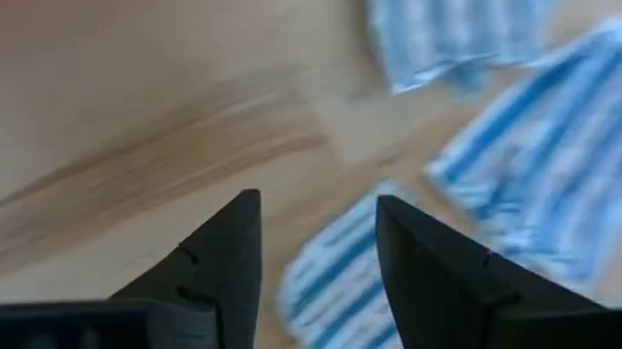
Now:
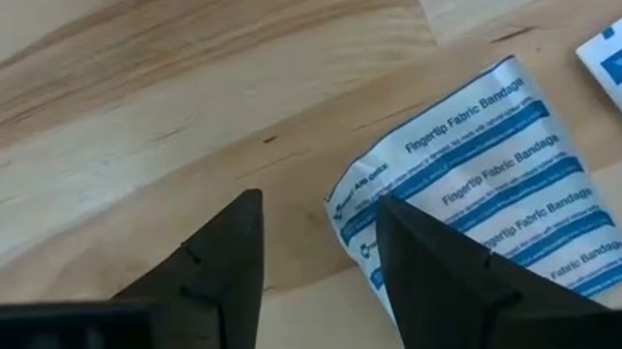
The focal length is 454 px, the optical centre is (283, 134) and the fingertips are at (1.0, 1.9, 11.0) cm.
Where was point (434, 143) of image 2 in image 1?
[345, 239]
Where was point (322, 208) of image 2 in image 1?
[273, 302]
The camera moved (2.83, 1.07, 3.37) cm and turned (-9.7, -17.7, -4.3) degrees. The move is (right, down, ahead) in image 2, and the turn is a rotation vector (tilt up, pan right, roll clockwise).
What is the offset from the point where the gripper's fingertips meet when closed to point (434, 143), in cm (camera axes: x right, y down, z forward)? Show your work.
In image 1: (345, 239)
Lens distortion: small
Corrected for the turn = (345, 239) rotated by (9.7, 17.7, 4.3) degrees = (490, 176)
Parallax in x = 490 - 434 = 56 px
Pixels from centre = 490 - 283 = 207 px
Depth = (focal length · move right - pixels from centre · move ahead) / parallax = (454 · 2.83 - 207 · 3.37) / 56 = (1284.82 - 697.59) / 56 = 587.23 / 56 = 10.5 cm
Right of the camera = (x - centre x) · depth / focal length = (434 - 283) · 10.5 / 454 = 3.5 cm
Down from the camera = (y - centre y) · depth / focal length = (143 - 134) · 10.5 / 454 = 0.2 cm
From the fingertips = (right, down, depth) - fingertips = (3.5, 0.2, 10.5) - (1.0, 1.9, 11.0) = (2.5, -1.7, -0.5) cm
If I closed now, would that point be between the fingertips? maybe
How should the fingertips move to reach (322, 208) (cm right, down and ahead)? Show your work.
In image 1: (273, 302)
Lens distortion: small
Corrected for the turn = (273, 302) rotated by (9.7, 17.7, 4.3) degrees = (404, 227)
Parallax in x = 404 - 322 = 82 px
Pixels from centre = 404 - 283 = 121 px
Depth = (focal length · move right - pixels from centre · move ahead) / parallax = (454 · 2.83 - 121 · 3.37) / 82 = (1284.82 - 407.77) / 82 = 877.05 / 82 = 10.7 cm
Right of the camera = (x - centre x) · depth / focal length = (322 - 283) · 10.7 / 454 = 0.9 cm
Down from the camera = (y - centre y) · depth / focal length = (208 - 134) · 10.7 / 454 = 1.7 cm
From the fingertips = (right, down, depth) - fingertips = (0.9, 1.7, 10.7) - (1.0, 1.9, 11.0) = (-0.1, -0.2, -0.3) cm
If I closed now, would that point be between the fingertips? yes
